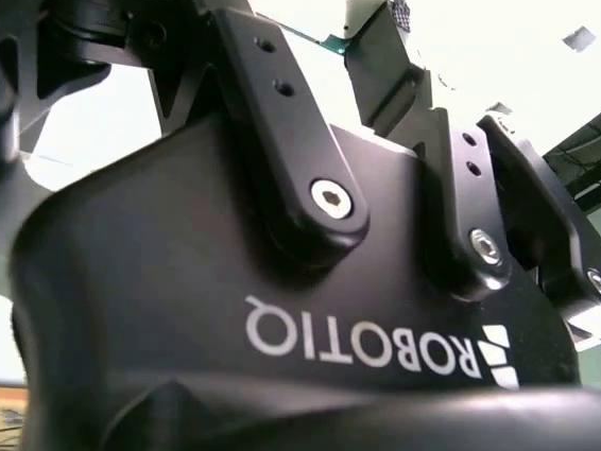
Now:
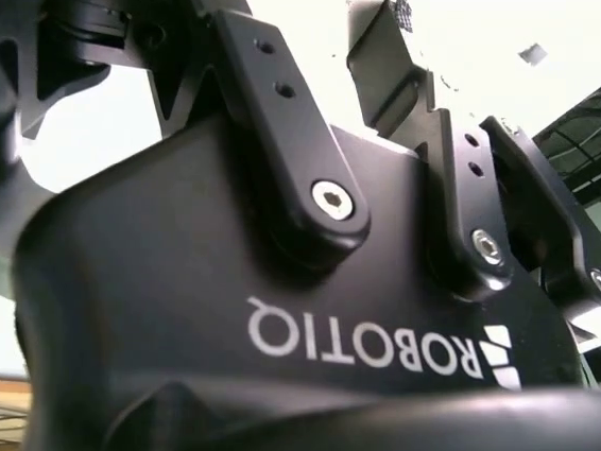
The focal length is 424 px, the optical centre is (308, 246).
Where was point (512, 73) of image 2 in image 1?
[553, 62]
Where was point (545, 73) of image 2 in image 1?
[591, 60]
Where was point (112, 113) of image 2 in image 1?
[117, 124]
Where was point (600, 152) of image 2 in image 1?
out of view
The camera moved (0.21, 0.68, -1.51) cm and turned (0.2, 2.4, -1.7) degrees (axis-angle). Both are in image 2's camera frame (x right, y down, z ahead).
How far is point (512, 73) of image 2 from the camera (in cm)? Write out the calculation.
In image 1: (553, 62)
Lens distortion: small
With the camera's turn undone = (553, 62) rotated by (-0.2, -2.4, 1.7) degrees = (535, 75)
Parallax in x = 535 - 512 = 23 px
Pixels from centre = 535 - 308 = 227 px
Depth = (focal length · move right - pixels from centre · move ahead) / parallax = (424 · 0.21 - 227 · (-1.51)) / 23 = (89.04 - (-342.77)) / 23 = 431.81 / 23 = 18.8 cm
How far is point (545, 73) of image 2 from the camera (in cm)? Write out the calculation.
In image 1: (591, 60)
Lens distortion: small
With the camera's turn undone = (591, 60) rotated by (-0.2, -2.4, 1.7) degrees = (571, 75)
Parallax in x = 571 - 545 = 26 px
Pixels from centre = 571 - 308 = 263 px
Depth = (focal length · move right - pixels from centre · move ahead) / parallax = (424 · 0.21 - 263 · (-1.51)) / 26 = (89.04 - (-397.13)) / 26 = 486.17 / 26 = 18.7 cm
